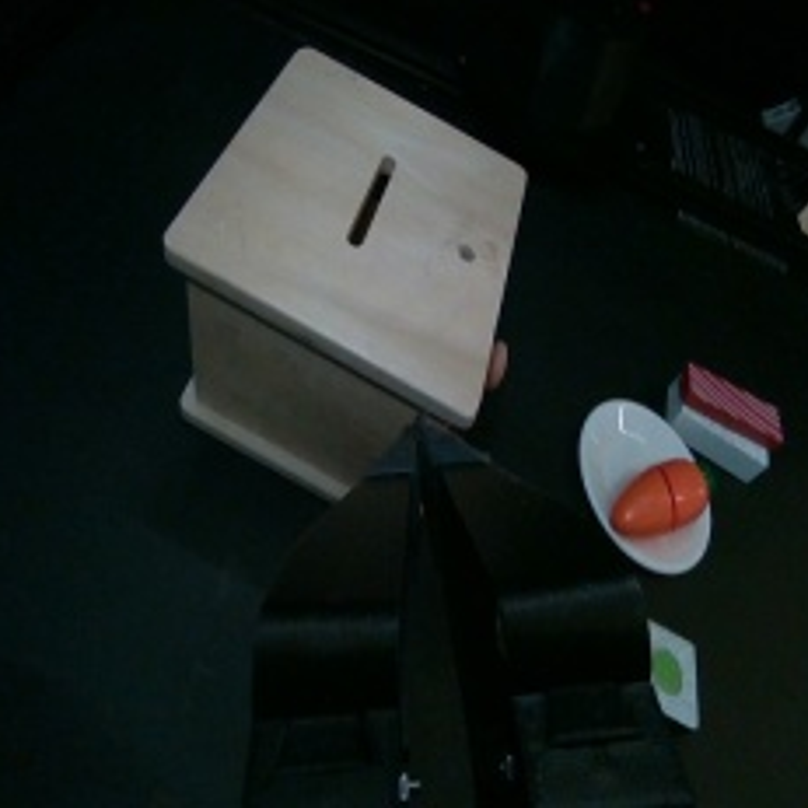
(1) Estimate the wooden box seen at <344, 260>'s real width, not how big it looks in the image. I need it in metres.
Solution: ~0.144 m.
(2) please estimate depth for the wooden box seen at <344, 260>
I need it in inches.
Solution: ~10.0 in.
